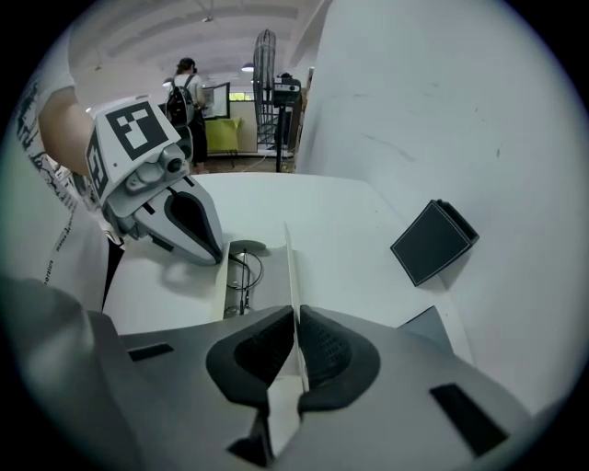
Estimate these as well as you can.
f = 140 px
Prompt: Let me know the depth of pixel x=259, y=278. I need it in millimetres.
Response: 176 millimetres

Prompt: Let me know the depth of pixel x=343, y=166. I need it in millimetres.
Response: 598 millimetres

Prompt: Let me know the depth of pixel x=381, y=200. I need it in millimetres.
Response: 374 millimetres

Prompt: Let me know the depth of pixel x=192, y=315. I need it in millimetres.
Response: 128 millimetres

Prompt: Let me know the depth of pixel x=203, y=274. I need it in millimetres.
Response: 164 millimetres

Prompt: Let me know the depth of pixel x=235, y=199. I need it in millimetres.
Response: 284 millimetres

